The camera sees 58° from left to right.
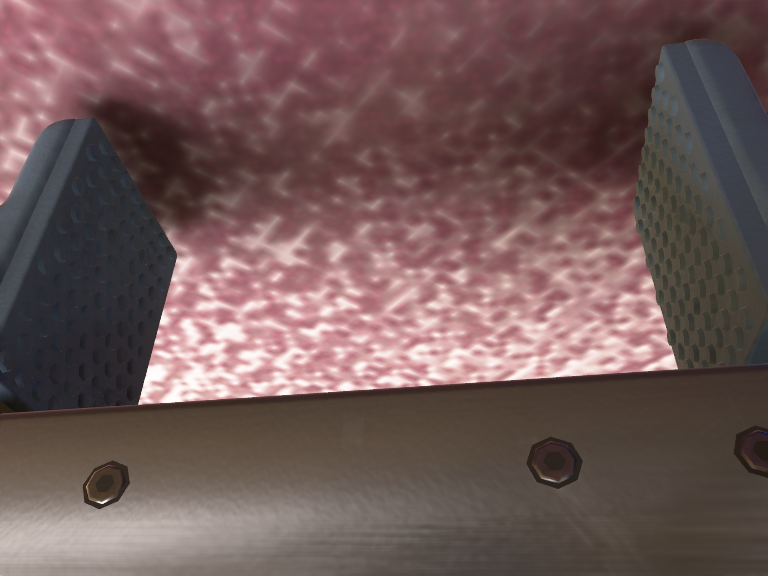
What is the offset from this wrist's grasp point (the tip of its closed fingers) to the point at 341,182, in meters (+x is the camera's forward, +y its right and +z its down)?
(0.013, -0.008, 0.001)

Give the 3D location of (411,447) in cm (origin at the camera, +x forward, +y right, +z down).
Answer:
(6.5, 0.3, 1.5)

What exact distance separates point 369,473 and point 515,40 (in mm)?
82

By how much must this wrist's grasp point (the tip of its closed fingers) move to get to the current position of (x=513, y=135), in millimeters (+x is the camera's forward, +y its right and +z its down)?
(3, 25, -6)

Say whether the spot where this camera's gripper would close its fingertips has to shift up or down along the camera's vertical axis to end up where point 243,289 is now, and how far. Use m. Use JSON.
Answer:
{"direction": "down", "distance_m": 0.023}

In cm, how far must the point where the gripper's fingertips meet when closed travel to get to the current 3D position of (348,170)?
1.3

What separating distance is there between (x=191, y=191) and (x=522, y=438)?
0.10 metres

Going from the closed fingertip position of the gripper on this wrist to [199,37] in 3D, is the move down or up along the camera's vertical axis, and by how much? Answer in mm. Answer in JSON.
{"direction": "up", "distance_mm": 19}

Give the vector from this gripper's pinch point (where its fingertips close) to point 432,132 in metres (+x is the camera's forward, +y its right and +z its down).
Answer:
(0.003, 0.010, -0.007)

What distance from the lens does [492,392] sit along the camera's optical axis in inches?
2.65

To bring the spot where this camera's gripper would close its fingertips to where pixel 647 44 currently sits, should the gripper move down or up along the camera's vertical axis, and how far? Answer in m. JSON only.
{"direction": "up", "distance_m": 0.018}

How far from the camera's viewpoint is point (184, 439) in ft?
0.23

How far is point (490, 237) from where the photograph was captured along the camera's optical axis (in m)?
0.15

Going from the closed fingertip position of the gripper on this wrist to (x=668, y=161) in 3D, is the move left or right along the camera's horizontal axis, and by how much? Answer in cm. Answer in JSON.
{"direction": "right", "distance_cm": 4.5}

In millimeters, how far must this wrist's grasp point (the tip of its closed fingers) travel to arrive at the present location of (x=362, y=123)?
9

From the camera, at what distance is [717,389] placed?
6.4cm

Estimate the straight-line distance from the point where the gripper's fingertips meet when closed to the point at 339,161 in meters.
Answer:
0.01

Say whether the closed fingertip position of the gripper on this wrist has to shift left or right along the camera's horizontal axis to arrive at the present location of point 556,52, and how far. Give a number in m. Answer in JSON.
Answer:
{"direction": "right", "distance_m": 0.030}

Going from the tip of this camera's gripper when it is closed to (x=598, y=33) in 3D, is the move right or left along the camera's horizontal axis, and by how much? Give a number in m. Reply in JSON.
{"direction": "right", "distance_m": 0.036}

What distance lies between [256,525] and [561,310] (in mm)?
128
